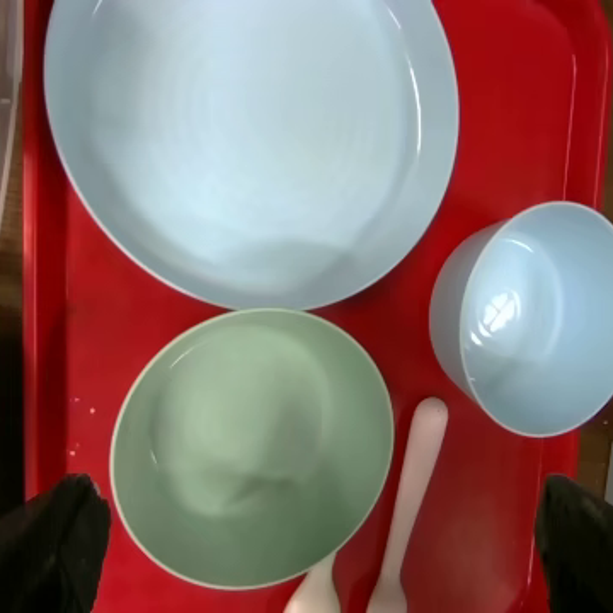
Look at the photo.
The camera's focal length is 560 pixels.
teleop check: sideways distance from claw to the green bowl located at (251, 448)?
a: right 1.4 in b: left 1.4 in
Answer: b
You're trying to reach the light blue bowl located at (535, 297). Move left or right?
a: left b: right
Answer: b
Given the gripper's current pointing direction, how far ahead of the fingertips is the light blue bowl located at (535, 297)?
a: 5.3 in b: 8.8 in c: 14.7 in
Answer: b
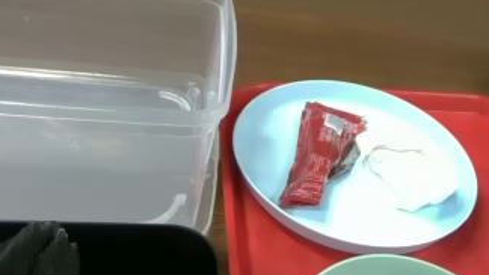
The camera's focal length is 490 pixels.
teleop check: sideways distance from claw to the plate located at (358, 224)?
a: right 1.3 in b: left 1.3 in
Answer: a
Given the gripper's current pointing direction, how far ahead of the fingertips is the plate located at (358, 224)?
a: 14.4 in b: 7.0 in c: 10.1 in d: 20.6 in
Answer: b
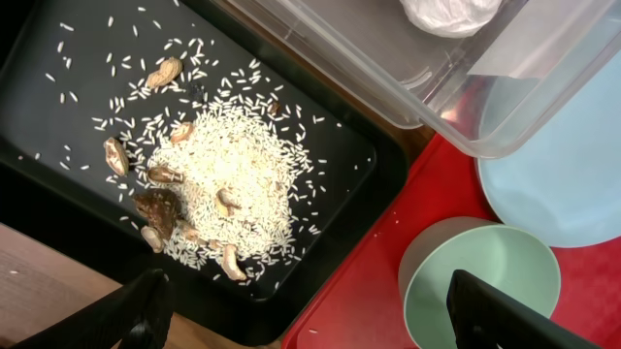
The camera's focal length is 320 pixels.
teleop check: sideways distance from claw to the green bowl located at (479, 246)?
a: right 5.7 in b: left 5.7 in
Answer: a
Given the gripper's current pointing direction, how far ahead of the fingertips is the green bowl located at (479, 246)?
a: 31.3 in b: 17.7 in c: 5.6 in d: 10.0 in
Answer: c
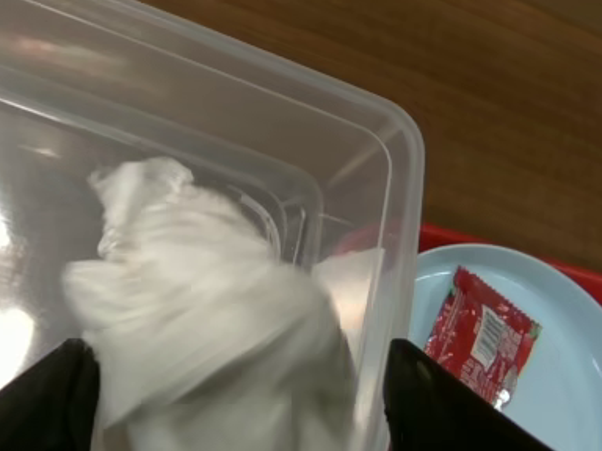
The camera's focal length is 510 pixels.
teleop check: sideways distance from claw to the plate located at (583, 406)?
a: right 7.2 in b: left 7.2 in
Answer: a
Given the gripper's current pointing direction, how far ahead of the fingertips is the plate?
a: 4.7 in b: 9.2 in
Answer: a
